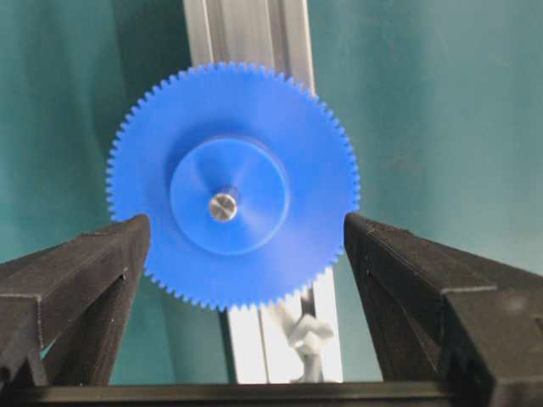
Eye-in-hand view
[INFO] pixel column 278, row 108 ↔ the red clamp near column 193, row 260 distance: No red clamp in this image
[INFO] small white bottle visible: No
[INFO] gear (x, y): column 280, row 144
